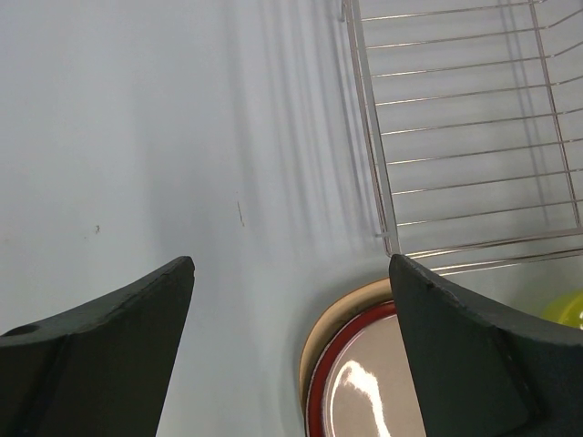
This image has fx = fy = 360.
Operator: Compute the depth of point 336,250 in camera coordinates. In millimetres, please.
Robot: 352 millimetres
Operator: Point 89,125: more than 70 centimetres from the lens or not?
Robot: No
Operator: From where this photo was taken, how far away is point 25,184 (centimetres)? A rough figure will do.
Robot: 34 centimetres
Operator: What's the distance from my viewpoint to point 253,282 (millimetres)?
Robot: 344 millimetres
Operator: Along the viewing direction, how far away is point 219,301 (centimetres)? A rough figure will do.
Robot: 34 centimetres
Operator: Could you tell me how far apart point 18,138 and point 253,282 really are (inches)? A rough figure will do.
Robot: 11 inches
